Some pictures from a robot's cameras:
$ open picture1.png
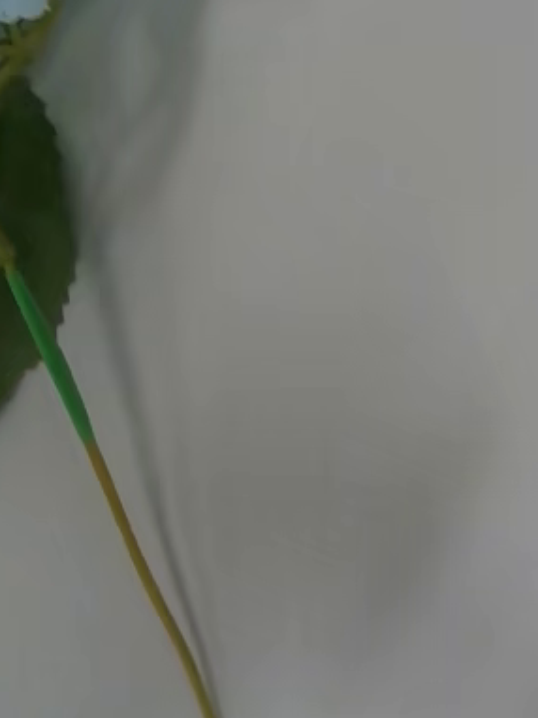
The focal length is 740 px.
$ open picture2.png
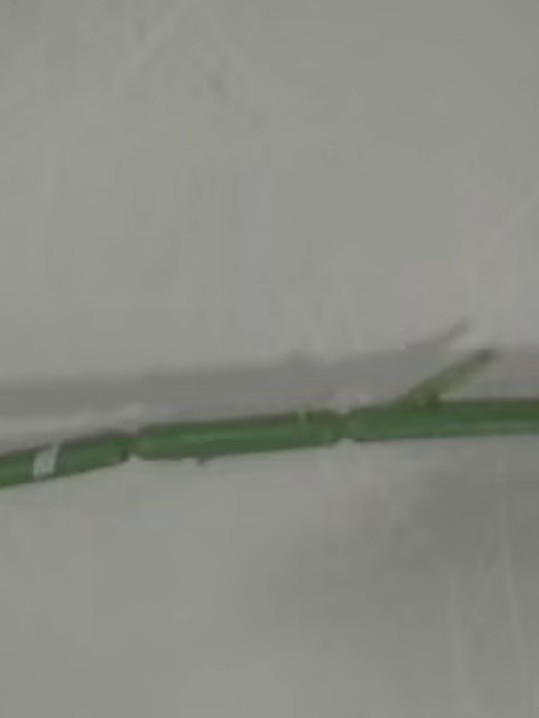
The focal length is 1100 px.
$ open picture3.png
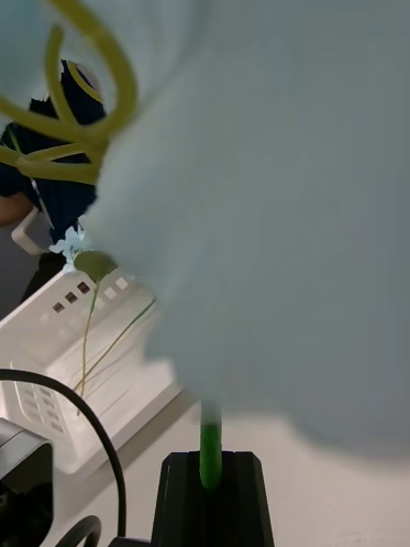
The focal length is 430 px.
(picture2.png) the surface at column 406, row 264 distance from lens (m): 0.16
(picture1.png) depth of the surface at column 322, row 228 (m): 0.17
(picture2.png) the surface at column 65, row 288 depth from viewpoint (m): 0.17
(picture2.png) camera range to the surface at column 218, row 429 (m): 0.17
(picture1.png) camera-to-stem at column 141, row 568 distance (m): 0.21
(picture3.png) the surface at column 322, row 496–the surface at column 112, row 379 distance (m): 0.33
